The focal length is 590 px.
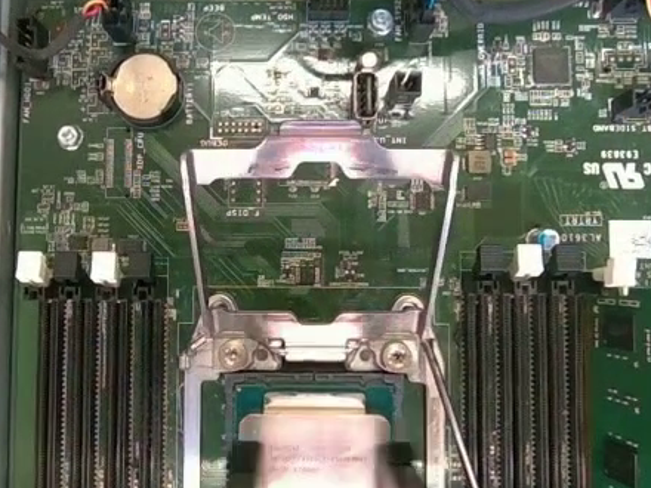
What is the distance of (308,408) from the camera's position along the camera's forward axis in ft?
0.528

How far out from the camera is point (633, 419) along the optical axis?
153 millimetres

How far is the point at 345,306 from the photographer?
0.174m

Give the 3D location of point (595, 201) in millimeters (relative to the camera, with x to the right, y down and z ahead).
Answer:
(80, -13, 179)

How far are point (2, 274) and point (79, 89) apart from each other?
0.060 meters

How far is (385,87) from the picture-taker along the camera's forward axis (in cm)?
17.9

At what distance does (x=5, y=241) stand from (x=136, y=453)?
73 millimetres

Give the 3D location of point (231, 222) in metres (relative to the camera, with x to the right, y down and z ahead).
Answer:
(-0.028, -0.006, 0.174)

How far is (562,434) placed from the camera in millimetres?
171

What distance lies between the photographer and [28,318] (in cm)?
16.8

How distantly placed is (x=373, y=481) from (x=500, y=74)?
12.3 centimetres

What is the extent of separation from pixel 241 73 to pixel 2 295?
9.7 cm

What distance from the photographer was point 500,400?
172 mm

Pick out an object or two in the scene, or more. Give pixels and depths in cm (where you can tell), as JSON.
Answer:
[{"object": "thin locking lever", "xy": [452, 419], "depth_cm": 17.2}, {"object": "motherboard", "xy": [113, 172], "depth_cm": 17.4}, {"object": "cpu cover", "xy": [321, 151]}]

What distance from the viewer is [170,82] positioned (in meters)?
0.170
